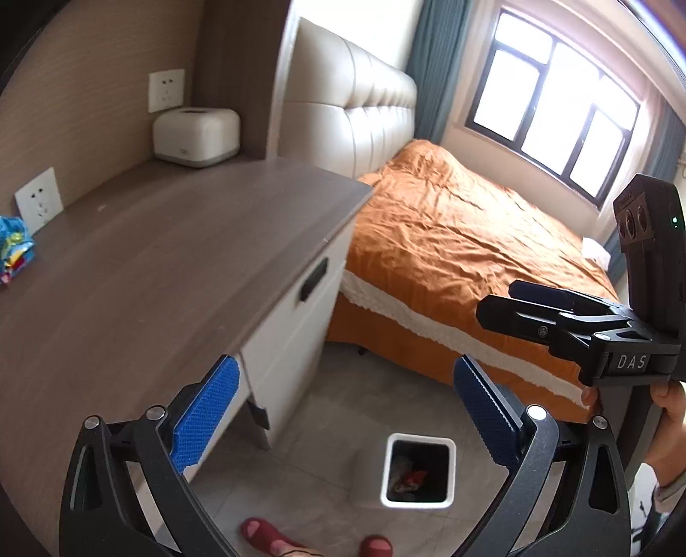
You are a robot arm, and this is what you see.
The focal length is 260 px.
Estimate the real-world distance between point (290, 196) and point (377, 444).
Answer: ~674 millimeters
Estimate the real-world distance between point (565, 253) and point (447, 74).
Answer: ~1633 millimeters
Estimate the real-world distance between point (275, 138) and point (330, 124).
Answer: ~305 millimeters
